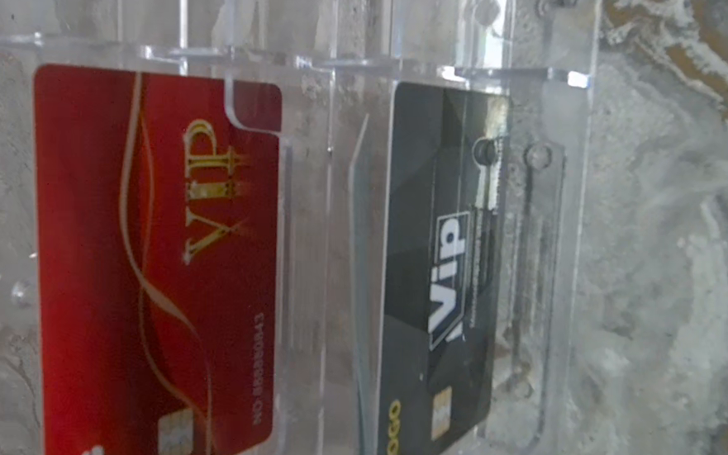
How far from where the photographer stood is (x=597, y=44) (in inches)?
5.45

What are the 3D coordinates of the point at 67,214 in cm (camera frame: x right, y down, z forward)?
(-5.2, -0.2, 9.7)

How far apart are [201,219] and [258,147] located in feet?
0.067

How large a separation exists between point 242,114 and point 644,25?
0.324 feet

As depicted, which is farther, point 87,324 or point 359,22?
point 359,22

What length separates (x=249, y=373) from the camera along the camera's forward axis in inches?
5.25

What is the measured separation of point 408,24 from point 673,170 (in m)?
0.081

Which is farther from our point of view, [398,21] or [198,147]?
[398,21]

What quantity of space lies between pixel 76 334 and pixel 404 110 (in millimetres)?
72

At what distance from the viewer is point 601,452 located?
0.152m

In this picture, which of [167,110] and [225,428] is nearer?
[167,110]

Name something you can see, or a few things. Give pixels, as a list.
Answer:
- thin plastic card (361, 368)

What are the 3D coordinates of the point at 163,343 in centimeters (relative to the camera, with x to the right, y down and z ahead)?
(-4.1, 2.2, 11.5)

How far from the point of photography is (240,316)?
0.129m

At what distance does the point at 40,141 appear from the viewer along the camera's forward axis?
0.304ft

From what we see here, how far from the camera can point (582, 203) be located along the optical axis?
5.73 inches

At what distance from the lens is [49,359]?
0.098 m

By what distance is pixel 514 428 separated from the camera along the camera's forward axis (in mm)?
163
